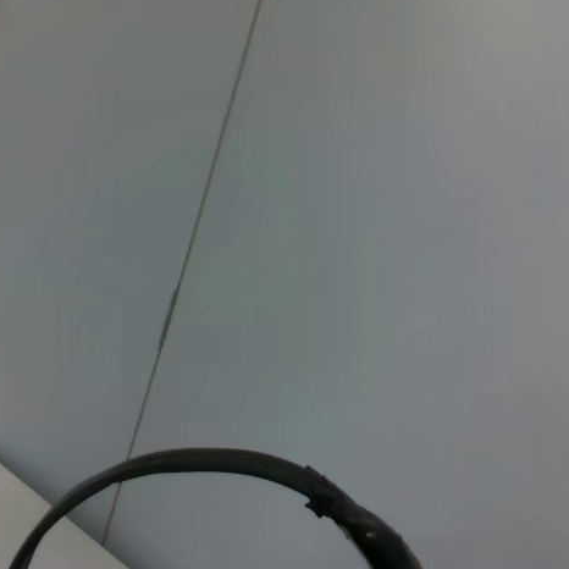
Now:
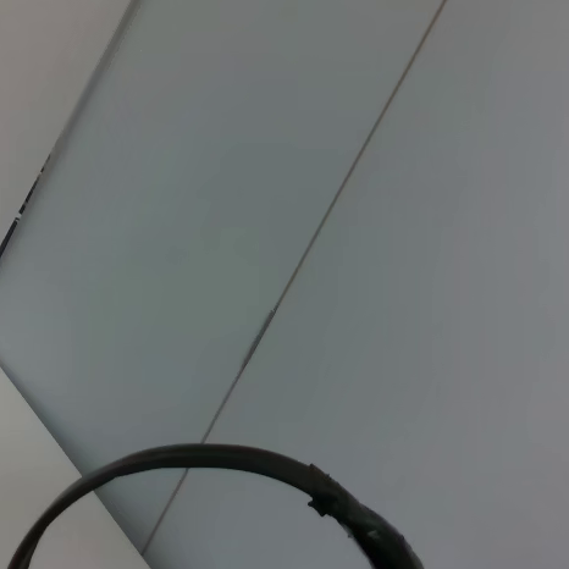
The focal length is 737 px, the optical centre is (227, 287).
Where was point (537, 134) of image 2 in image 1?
[372, 81]
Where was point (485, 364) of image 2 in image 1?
[367, 295]
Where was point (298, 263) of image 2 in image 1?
[190, 241]
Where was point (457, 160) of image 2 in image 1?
[309, 118]
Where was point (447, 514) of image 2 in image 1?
[361, 435]
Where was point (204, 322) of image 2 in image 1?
[115, 316]
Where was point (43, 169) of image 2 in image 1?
out of view
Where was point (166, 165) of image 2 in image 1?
[49, 174]
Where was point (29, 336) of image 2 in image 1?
out of view
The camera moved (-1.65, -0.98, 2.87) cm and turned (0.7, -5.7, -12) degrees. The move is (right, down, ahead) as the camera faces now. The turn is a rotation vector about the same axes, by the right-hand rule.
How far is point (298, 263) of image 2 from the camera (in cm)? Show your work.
In image 1: (190, 241)
Lens distortion: small
With the camera's turn undone = (190, 241) rotated by (-0.7, 5.7, 12) degrees = (272, 251)
Disparity in x = 272 - 298 = -26 px
Pixels from centre = 272 - 227 = 45 px
Depth = (focal length * move right - pixels from centre * move ahead) / disparity = (737 * (-1.65) - 45 * 2.87) / (-26) = (-1216.05 - 129.15) / (-26) = -1345.2 / (-26) = 51.7 cm
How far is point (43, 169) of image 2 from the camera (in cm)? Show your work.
In image 1: out of view, so can't triangulate
Depth by eye ~ 80.8 cm
